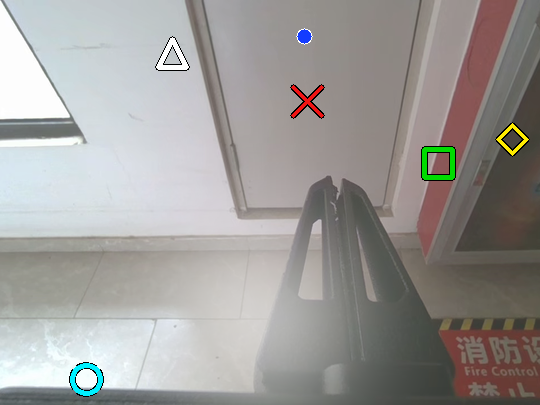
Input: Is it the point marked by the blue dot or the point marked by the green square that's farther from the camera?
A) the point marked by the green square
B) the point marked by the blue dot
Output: A
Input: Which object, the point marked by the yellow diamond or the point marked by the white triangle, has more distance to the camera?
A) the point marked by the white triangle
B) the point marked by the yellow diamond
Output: A
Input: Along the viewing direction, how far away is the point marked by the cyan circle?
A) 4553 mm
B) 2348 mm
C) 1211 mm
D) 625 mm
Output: C
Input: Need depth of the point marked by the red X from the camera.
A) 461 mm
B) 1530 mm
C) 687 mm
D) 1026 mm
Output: D
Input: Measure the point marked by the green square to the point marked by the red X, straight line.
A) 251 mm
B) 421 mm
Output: B
